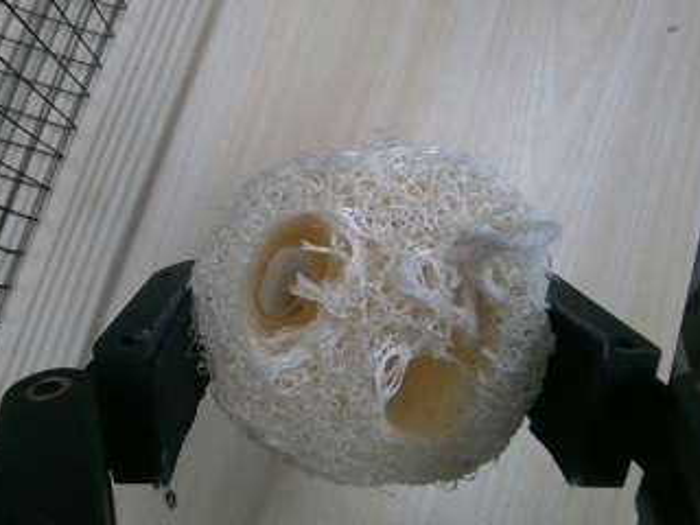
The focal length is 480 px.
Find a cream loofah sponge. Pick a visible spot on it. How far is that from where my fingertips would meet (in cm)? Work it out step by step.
Where the fingertips would meet: pixel (349, 294), depth: about 11.4 cm
Cream loofah sponge: pixel (375, 267), depth: about 7.7 cm
Forward = object depth - fingertip depth = 7.7 - 11.4 = -3.7 cm
Right of the fingertips: about 0.1 cm
Down from the fingertips: about -0.7 cm
Straight-line distance = sqrt(forward^2 + right^2 + down^2) = sqrt((-3.7)^2 + 0.1^2 + (-0.7)^2) = 3.8 cm
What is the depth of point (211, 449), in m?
0.18
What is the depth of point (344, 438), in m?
0.08
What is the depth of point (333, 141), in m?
0.19
